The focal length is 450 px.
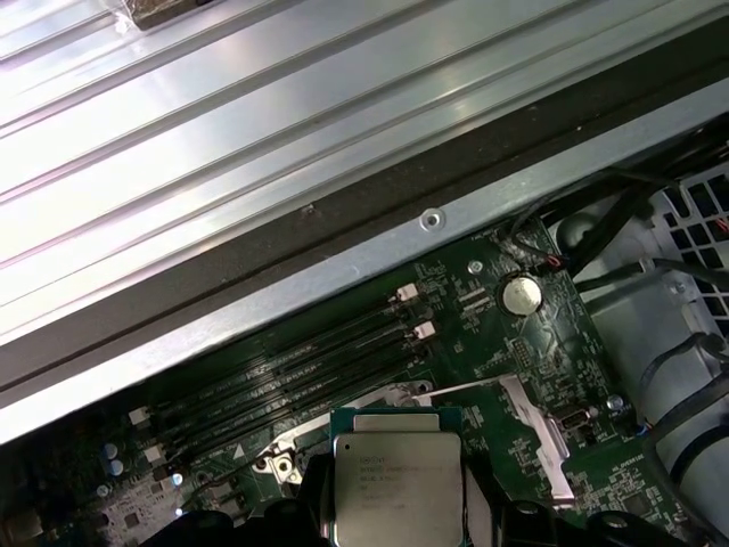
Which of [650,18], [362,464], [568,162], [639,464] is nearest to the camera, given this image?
[568,162]

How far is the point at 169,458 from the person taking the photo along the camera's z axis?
0.23 meters

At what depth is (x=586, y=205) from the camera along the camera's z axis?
253mm

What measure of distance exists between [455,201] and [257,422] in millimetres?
185

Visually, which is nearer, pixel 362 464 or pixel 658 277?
pixel 362 464

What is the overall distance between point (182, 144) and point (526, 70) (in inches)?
8.03

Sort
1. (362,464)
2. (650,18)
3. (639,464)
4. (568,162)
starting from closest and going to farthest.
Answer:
(568,162) < (362,464) < (639,464) < (650,18)

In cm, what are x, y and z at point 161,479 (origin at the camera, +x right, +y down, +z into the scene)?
(-9.9, 9.8, 22.0)

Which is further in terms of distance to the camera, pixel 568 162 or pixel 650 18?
pixel 650 18

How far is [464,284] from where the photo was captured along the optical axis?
0.785ft

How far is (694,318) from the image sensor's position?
0.818 ft

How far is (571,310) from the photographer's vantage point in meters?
0.24

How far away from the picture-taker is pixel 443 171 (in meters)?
0.10

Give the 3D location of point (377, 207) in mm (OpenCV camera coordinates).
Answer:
(3, -15, 94)

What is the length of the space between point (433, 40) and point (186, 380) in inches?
9.29

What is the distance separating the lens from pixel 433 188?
0.09 meters

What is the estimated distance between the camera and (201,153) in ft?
0.85

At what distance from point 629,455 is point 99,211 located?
0.32 metres

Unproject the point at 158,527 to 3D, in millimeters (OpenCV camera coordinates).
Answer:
(-108, 131, 236)

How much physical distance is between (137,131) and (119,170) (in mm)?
25

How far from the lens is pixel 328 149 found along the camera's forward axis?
0.26 meters

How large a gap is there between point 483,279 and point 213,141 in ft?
0.56

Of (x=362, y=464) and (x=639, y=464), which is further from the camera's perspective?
(x=639, y=464)
